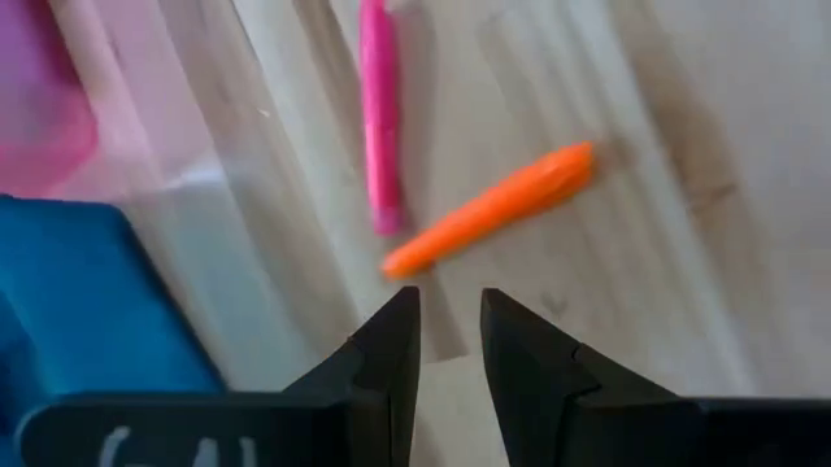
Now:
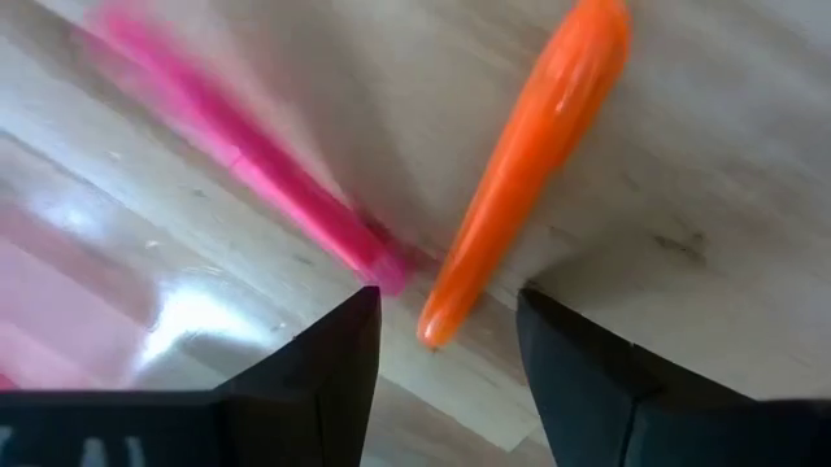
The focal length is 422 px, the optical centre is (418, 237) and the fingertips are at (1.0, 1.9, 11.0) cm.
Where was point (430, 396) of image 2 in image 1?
[361, 306]
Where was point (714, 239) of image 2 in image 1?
[572, 312]
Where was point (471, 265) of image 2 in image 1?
[437, 242]
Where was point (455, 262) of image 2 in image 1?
[429, 235]
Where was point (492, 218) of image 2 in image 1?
[465, 225]
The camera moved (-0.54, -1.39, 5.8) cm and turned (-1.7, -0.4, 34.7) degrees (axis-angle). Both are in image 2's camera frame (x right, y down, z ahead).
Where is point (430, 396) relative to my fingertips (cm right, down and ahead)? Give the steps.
Same point in image 1: (361, 306)
Lens distortion: small
Corrected for the turn = (361, 306) rotated by (1.7, 0.4, -34.7) degrees = (410, 313)
Parallax in y = 313 - 396 = -83 px
Pixels from centre = 313 - 237 = 76 px
Depth = (focal length * move down - pixels from centre * move ahead) / parallax = (422 * (-1.39) - 76 * 5.8) / (-83) = (-586.58 - 440.8) / (-83) = -1027.38 / (-83) = 12.4 cm
Right of the camera = (x - centre x) * depth / focal length = (430 - 418) * 12.4 / 422 = 0.4 cm
Down from the camera = (y - centre y) * depth / focal length = (396 - 237) * 12.4 / 422 = 4.7 cm
From the fingertips = (right, down, depth) - fingertips = (0.4, 4.7, 12.4) - (1.0, 1.9, 11.0) = (-0.6, 2.8, 1.4) cm
Between the fingers? no
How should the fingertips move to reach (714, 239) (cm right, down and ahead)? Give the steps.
Same point in image 1: (572, 312)
Lens distortion: small
Corrected for the turn = (572, 312) rotated by (1.7, 0.4, -34.7) degrees = (587, 198)
Parallax in x = 587 - 714 = -127 px
Pixels from centre = 587 - 418 = 169 px
Depth = (focal length * move right - pixels from centre * move ahead) / parallax = (422 * (-0.54) - 169 * 5.8) / (-127) = (-227.88 - 980.2) / (-127) = -1208.08 / (-127) = 9.5 cm
Right of the camera = (x - centre x) * depth / focal length = (714 - 418) * 9.5 / 422 = 6.7 cm
Down from the camera = (y - centre y) * depth / focal length = (239 - 237) * 9.5 / 422 = 0.0 cm
From the fingertips = (right, down, depth) - fingertips = (6.7, 0.0, 9.5) - (1.0, 1.9, 11.0) = (5.7, -1.9, -1.5) cm
Between the fingers? no
